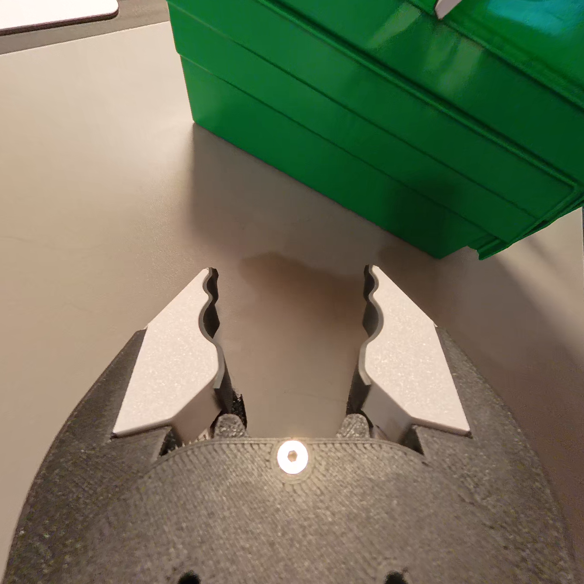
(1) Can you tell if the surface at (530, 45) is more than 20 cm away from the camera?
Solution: No
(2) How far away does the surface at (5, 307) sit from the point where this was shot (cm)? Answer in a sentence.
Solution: Measured from the camera, the surface at (5, 307) is 13 cm away.
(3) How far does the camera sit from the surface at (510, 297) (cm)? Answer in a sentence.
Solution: The depth of the surface at (510, 297) is 24 cm.
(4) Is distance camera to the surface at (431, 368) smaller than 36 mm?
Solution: No
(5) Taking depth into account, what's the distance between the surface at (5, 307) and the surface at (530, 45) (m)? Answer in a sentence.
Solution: The surface at (5, 307) and the surface at (530, 45) sit about 0.28 m from each other.
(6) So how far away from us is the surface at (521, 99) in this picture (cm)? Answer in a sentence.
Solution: Along the camera's viewing axis, the surface at (521, 99) is 12 cm out.
